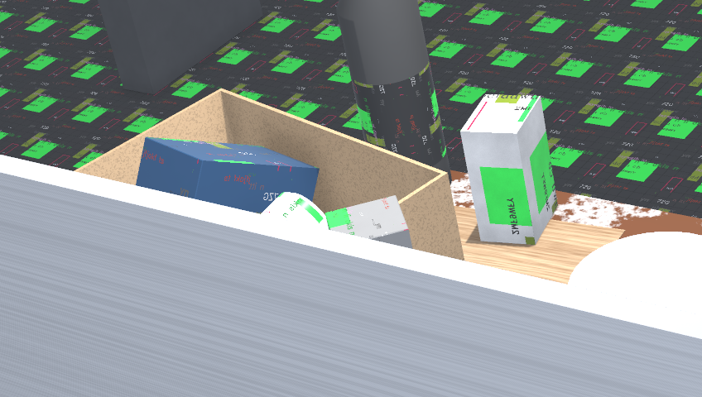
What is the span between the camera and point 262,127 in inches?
80.05

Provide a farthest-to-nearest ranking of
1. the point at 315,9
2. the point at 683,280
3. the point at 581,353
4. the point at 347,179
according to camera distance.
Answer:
1. the point at 315,9
2. the point at 347,179
3. the point at 683,280
4. the point at 581,353

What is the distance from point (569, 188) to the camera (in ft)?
12.30

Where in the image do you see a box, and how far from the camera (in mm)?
[223, 173], 1881 mm

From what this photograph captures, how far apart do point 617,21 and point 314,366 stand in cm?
329.0

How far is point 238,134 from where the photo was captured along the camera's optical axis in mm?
2085

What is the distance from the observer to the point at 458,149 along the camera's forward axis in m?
3.98

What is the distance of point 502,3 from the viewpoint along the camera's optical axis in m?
4.59

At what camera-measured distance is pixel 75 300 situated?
1340 millimetres

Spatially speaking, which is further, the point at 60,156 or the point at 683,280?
the point at 60,156

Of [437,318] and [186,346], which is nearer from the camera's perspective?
[437,318]

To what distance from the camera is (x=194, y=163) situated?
186.5 cm

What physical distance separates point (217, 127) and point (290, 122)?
132mm

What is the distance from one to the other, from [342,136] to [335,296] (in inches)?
30.61

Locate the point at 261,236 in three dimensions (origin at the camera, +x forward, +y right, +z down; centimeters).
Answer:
(116.2, -5.9, 2.5)

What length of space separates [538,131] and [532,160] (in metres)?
0.03

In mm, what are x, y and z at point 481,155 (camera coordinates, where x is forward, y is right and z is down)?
(1843, 135, -45)

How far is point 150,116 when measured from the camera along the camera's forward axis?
4.43 metres
